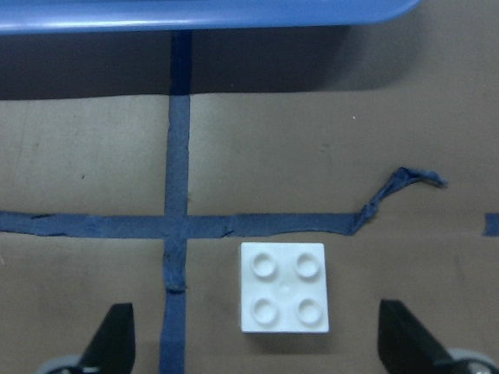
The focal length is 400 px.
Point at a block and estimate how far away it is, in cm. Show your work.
Position in the image: (283, 275)
Edge pixels: (284, 243), (284, 332)
Size in the image = 332 - 243 = 89 px
Physical size: about 3.2 cm
Depth = focal length * physical size / size in the image = 400 * 3.2 / 89 = 14.4 cm
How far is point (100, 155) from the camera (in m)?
0.185
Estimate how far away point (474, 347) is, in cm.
16.1
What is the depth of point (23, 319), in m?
0.164
